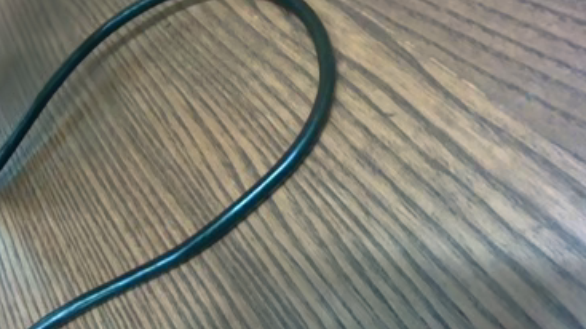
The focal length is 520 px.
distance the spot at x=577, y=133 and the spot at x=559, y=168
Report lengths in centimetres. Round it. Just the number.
1
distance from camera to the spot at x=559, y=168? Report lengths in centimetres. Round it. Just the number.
13
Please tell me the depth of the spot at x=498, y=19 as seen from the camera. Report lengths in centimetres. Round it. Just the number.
15
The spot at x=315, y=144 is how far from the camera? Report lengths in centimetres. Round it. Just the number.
15
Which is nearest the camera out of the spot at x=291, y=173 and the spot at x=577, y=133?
spot at x=577, y=133
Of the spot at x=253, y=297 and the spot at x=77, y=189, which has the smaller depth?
spot at x=253, y=297
